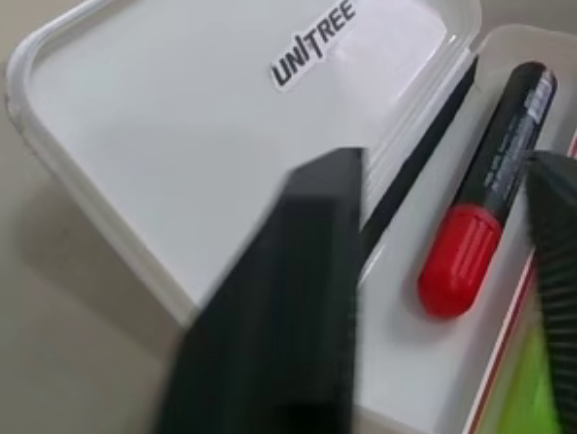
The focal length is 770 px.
Quick one: depth of the point at <391, 106>? Tell me briefly.
From where the picture was taken, the point at <391, 106> is about 23.6 cm away.
Quick one: depth of the point at <119, 63>? Tell me briefly.
From where the picture was taken, the point at <119, 63> is about 17.7 cm away.
Quick one: depth of the point at <140, 84>? Tell me briefly.
From where the picture was taken, the point at <140, 84> is about 17.9 cm away.
Quick one: depth of the point at <290, 41>? Tell me briefly.
From where the picture was taken, the point at <290, 41> is about 21.5 cm away.
